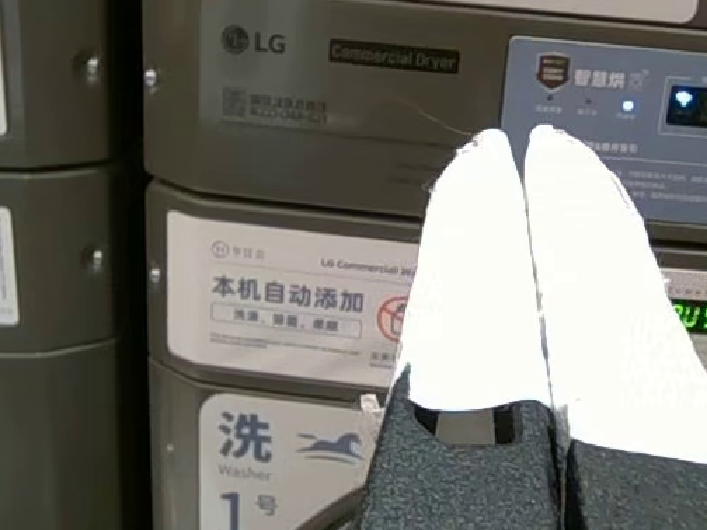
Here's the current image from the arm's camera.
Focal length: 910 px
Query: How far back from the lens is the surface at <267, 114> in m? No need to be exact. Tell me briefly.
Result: The surface at <267, 114> sits 0.55 meters from the camera.
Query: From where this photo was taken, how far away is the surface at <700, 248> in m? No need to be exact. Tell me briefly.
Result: Relative to the camera, the surface at <700, 248> sits at a depth of 0.54 meters.
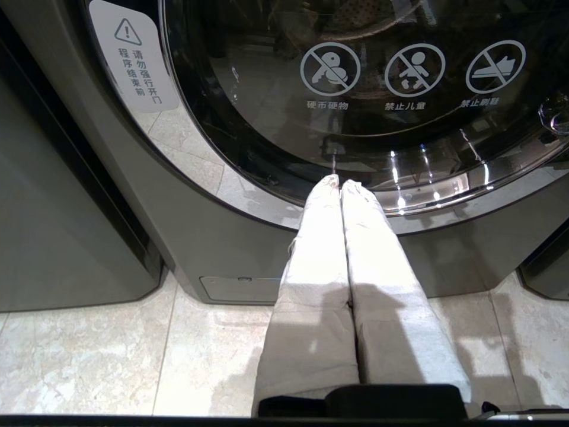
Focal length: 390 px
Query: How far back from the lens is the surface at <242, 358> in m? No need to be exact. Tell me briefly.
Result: The surface at <242, 358> sits 0.75 meters from the camera.
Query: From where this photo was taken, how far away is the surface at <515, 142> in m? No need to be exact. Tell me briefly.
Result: Relative to the camera, the surface at <515, 142> sits at a depth of 0.42 meters.
